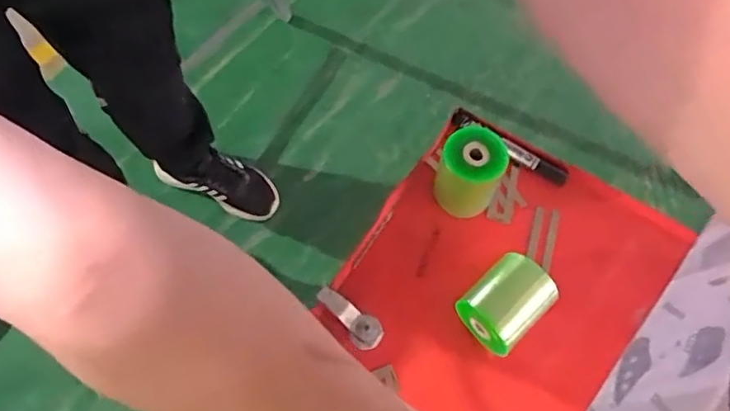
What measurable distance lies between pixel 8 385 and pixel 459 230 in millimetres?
1015

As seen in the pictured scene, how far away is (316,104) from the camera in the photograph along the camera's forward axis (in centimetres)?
149.2

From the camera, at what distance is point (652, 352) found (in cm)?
27.6

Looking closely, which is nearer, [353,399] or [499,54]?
[353,399]

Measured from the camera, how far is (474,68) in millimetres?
1651

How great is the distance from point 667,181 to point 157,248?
1.307 m

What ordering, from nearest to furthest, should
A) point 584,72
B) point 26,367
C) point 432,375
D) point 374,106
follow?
point 584,72 < point 432,375 < point 26,367 < point 374,106

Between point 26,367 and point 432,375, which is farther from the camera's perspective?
point 26,367

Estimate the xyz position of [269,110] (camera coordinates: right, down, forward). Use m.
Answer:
(-0.256, -0.256, 1.475)

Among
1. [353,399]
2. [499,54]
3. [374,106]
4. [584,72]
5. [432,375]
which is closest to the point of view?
[584,72]

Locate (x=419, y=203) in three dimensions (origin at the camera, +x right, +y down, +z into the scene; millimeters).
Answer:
(59, -3, 610)

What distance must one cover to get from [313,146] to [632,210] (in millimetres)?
910

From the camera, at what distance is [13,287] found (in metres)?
0.274

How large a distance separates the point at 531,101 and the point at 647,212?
1007mm

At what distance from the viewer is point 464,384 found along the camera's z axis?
20.99 inches

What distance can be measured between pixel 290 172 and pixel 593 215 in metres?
0.888

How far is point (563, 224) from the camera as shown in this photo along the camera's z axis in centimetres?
60.7

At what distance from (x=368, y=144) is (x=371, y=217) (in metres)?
0.179

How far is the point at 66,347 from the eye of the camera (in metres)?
0.290

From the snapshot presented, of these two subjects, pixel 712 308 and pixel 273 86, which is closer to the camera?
pixel 712 308

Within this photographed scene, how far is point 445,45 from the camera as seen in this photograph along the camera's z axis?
168.6cm

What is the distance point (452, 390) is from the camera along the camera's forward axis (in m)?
0.534

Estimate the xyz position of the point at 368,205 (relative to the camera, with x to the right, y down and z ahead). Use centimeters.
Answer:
(0.8, 0.0, 138.7)
